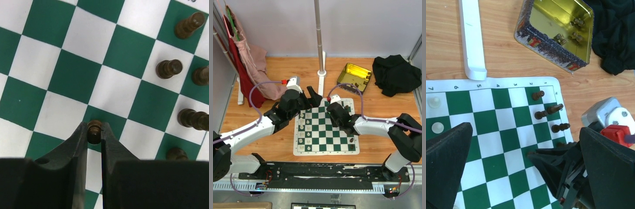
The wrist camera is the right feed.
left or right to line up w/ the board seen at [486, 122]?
Left.
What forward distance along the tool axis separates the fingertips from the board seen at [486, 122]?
Roughly 9.7 cm.
